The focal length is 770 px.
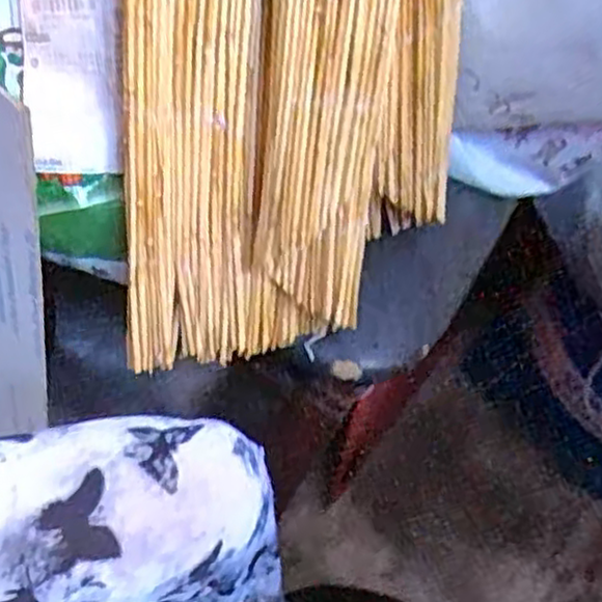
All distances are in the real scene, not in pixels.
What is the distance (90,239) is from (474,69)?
300 mm

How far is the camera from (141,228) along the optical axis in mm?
487

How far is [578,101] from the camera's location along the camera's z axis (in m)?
0.598

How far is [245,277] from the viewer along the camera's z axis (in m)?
0.519

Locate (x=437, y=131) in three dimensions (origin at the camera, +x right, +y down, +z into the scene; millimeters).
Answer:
(89, -116, 567)

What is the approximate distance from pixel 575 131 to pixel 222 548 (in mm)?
431

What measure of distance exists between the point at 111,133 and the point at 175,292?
111 millimetres

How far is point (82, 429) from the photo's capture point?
16.67 inches

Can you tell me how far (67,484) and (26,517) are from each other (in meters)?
0.028

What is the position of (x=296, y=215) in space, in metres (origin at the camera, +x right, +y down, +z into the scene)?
(-0.006, -0.053, 0.494)

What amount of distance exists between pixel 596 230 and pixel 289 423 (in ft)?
1.176

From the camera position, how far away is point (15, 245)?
1.639 ft

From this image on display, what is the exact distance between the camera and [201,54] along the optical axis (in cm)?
47.4

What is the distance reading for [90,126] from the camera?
1.580 ft

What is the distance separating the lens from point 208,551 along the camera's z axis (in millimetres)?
407

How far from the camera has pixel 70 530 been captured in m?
0.379

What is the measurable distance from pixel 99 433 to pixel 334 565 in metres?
0.521

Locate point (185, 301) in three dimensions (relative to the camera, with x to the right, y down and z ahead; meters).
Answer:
(-0.080, 0.001, 0.515)
